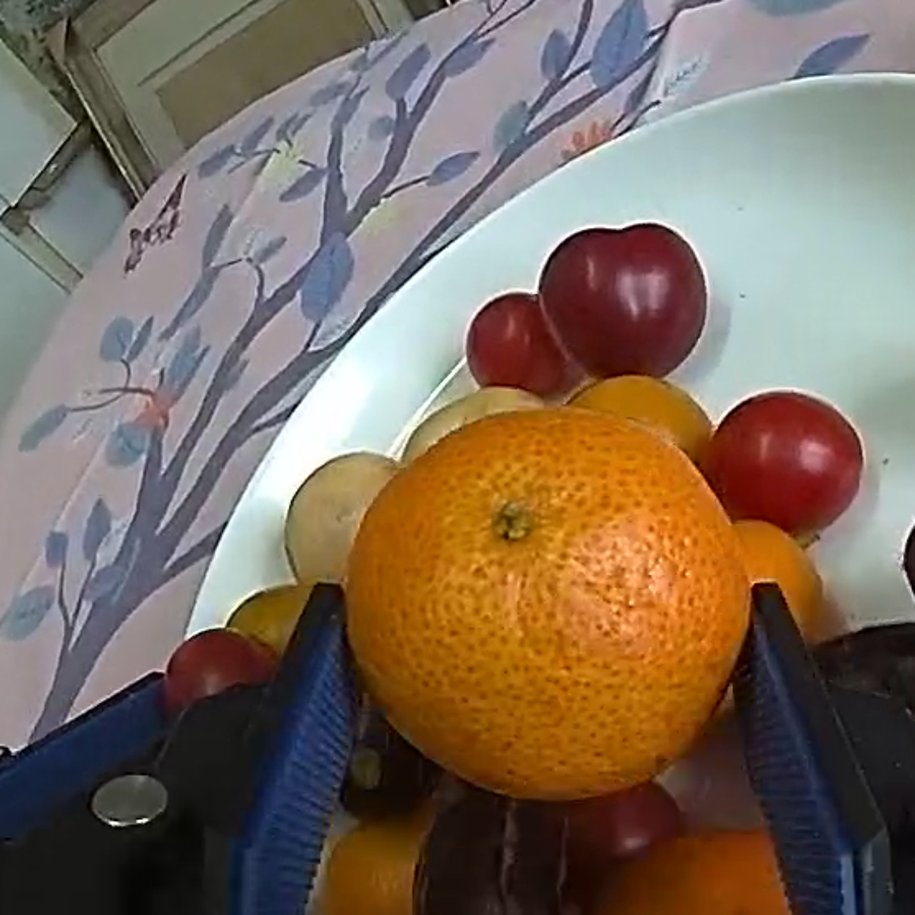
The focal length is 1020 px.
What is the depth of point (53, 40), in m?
1.36
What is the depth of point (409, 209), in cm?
41.9
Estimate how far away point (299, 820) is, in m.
0.09
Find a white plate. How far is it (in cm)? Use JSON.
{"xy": [858, 209], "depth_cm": 24.2}
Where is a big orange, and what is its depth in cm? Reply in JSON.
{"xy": [547, 587], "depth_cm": 10.6}
